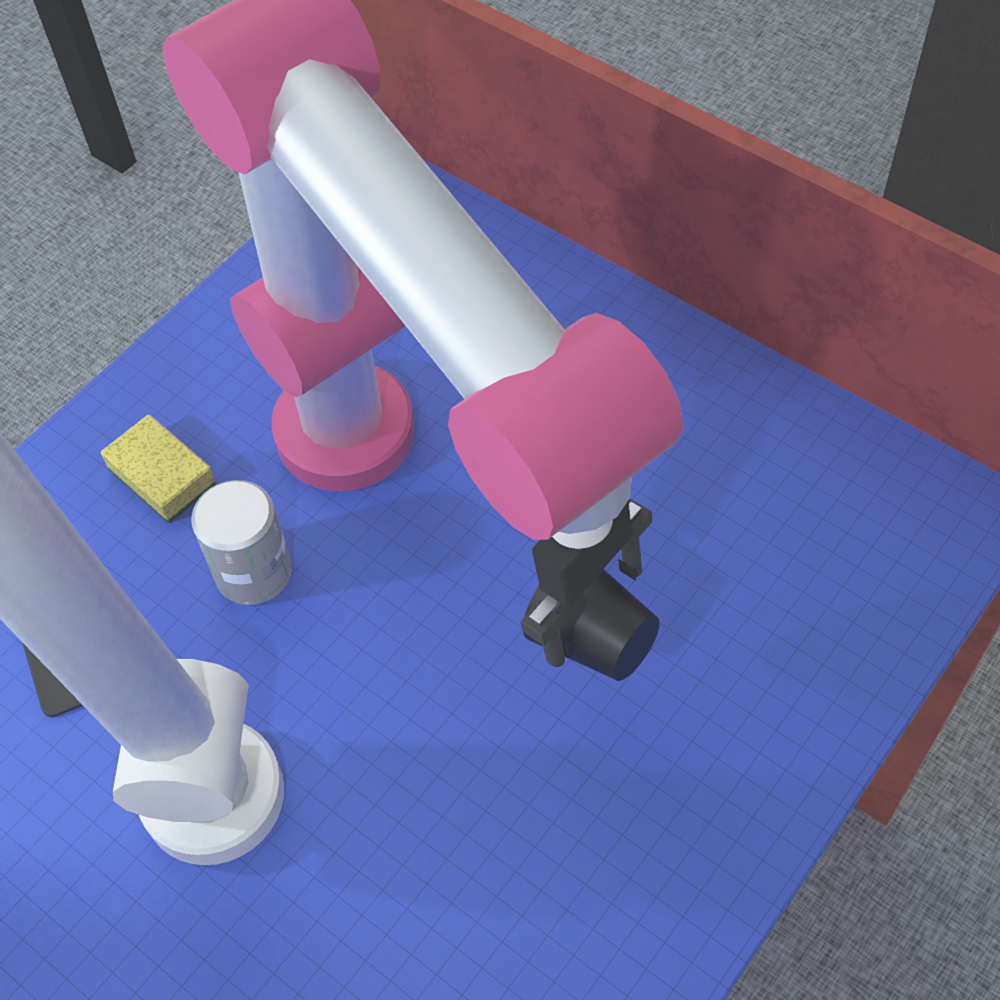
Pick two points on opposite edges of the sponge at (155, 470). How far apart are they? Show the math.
True size ≈ 6.7 cm
Edges: (136, 493), (181, 442)
Size in the image = sqrt((181 - 136)^2 + (493 - 442)^2) = 68 px
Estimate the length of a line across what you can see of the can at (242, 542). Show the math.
True size ≈ 7.1 cm
Edges: (204, 555), (280, 530)
Size in the image = sqrt((280 - 204)^2 + (555 - 530)^2) = 80 px
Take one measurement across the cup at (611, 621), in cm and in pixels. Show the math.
True size ≈ 7.1 cm
Edges: (576, 661), (634, 596)
Size in the image = sqrt((634 - 576)^2 + (661 - 596)^2) = 87 px
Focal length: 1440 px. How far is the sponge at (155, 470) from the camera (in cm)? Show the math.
Depth = focal length * true size / size in the image = 1440 * 6.7 / 68 = 141.9 cm
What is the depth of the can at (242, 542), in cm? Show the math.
Depth = focal length * true size / size in the image = 1440 * 7.1 / 80 = 127.8 cm
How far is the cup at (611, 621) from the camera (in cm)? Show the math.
Depth = focal length * true size / size in the image = 1440 * 7.1 / 87 = 117.5 cm
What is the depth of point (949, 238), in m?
1.248
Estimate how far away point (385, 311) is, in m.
1.276
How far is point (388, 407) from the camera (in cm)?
143.4
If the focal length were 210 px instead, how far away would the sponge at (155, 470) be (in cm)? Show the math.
Depth = focal length * true size / size in the image = 210 * 6.7 / 68 = 20.7 cm
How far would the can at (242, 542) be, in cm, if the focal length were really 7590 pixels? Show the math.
Depth = focal length * true size / size in the image = 7590 * 7.1 / 80 = 673.6 cm
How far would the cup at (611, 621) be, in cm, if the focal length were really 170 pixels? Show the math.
Depth = focal length * true size / size in the image = 170 * 7.1 / 87 = 13.9 cm
